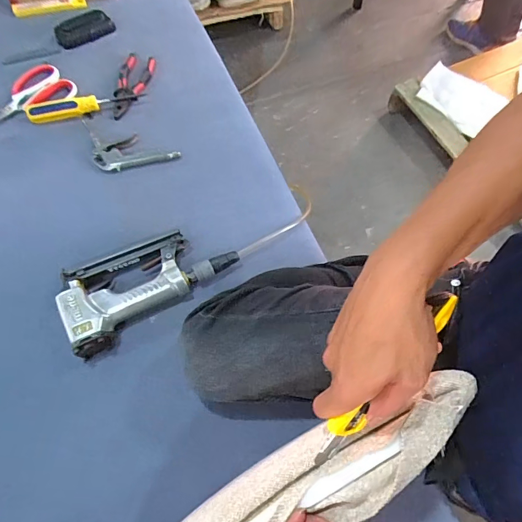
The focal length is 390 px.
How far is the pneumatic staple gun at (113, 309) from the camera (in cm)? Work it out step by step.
Edges: (65, 333), (237, 252)
Physical span ~ 27.5 cm
Span in the image = sqrt((237 - 65)**2 + (333 - 252)**2) = 190 px
Depth = focal length * physical span / span in the image = 390 * 27.5 / 190 = 56.4 cm
